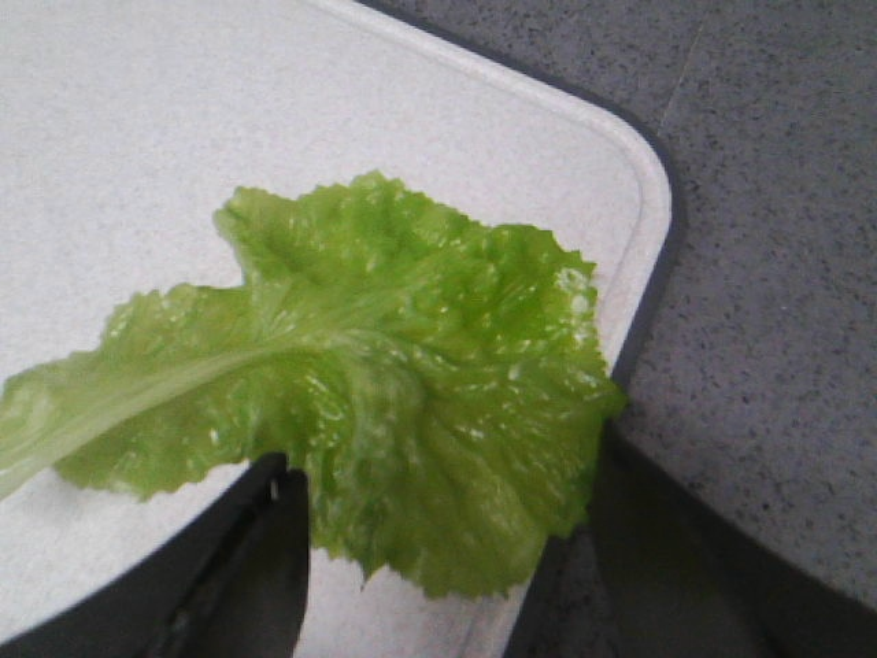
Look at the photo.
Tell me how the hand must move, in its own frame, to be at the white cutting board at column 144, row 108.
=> Left by 4.0 inches, then up by 2.2 inches, then forward by 5.4 inches
